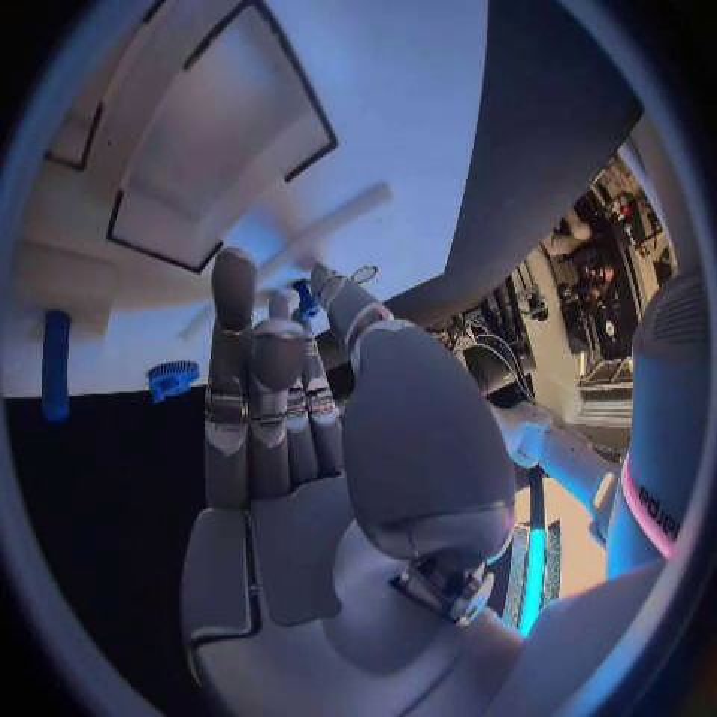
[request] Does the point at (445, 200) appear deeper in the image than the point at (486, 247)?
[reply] No
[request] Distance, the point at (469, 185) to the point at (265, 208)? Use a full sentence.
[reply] The vector from the point at (469, 185) to the point at (265, 208) has a length of 5 inches.
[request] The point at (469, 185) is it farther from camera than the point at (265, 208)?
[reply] Yes
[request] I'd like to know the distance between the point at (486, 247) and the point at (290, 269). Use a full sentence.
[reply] As the crow flies, the point at (486, 247) to the point at (290, 269) is 9 inches.
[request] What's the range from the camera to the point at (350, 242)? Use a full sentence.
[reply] The distance between the lens and the point at (350, 242) is 5 inches.
